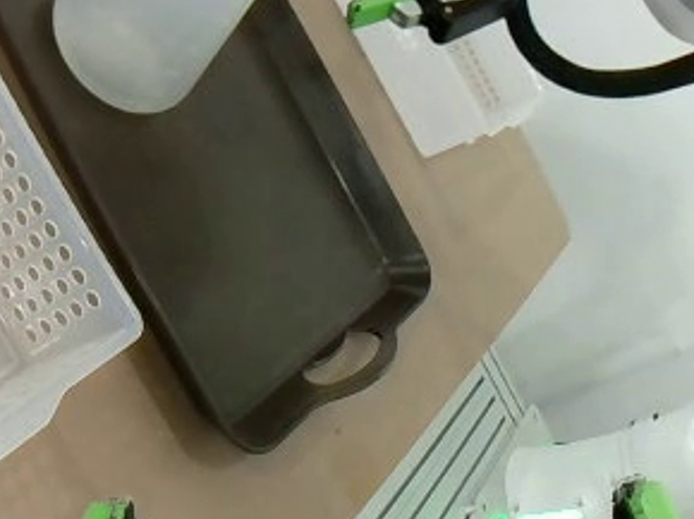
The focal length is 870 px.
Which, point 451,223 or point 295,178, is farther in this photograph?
point 451,223

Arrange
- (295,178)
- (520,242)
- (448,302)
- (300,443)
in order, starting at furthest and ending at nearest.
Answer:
(520,242)
(448,302)
(295,178)
(300,443)

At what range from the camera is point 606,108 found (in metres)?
1.636

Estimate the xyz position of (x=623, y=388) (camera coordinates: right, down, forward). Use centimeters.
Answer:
(61.1, 28.6, 184.0)

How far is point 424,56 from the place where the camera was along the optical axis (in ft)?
2.525

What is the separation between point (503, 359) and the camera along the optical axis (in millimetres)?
1945

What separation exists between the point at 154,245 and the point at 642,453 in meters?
0.648

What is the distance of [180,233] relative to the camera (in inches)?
20.30

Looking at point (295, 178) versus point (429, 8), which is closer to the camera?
point (429, 8)

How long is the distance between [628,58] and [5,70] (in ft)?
4.482

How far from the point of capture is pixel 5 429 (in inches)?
11.61

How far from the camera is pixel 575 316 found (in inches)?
72.12

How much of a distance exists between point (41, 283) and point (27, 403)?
0.081 metres

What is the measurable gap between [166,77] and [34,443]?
222 millimetres

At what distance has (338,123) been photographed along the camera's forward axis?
2.196ft

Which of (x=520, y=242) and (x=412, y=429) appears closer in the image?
(x=412, y=429)

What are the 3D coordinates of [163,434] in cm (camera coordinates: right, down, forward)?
(-9.8, 9.3, 45.1)

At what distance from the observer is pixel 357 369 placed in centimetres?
58.7

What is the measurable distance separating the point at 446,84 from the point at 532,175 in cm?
31.5

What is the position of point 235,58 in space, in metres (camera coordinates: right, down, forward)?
(-0.082, -0.149, 0.627)

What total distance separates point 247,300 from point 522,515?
56.3 cm

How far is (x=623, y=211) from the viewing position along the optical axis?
170.3cm

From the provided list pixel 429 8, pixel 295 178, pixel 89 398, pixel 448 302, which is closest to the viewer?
pixel 89 398
